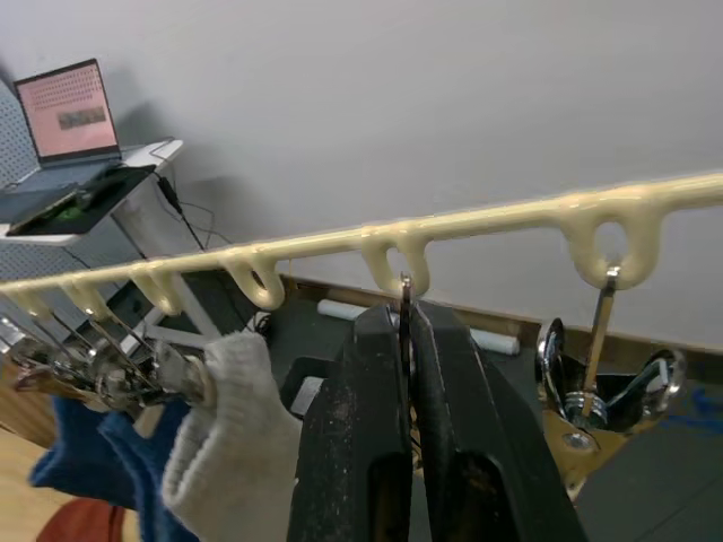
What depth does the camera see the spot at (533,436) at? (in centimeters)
Approximately 6.3 centimeters
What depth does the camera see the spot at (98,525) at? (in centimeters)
Approximately 33.0 centimeters
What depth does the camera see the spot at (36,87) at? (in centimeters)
Approximately 107.7 centimeters
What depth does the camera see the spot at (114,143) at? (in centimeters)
Approximately 103.6 centimeters
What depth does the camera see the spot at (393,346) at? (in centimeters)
Approximately 7.8 centimeters
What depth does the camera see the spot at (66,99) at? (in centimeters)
Approximately 105.4 centimeters
